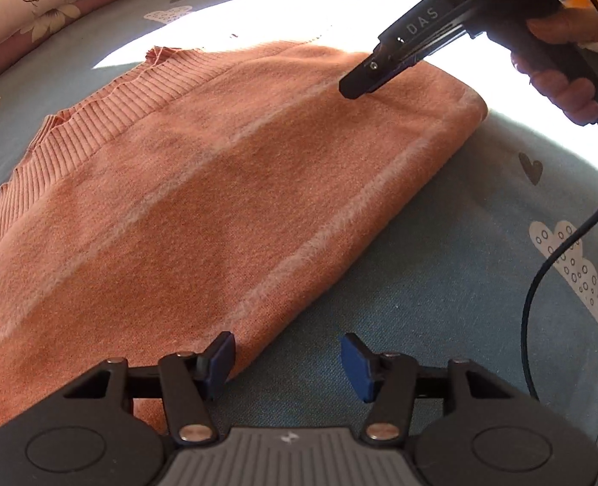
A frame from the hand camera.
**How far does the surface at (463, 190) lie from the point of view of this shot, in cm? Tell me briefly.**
From the lens, the surface at (463, 190) is about 23.2cm away.

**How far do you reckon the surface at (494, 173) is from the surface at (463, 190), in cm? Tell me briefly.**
Straight-line distance, the surface at (494, 173) to the surface at (463, 190): 5.2cm.

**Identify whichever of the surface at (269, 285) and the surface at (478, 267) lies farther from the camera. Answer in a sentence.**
Of the pair the surface at (269, 285) and the surface at (478, 267), the one farther out is the surface at (478, 267).

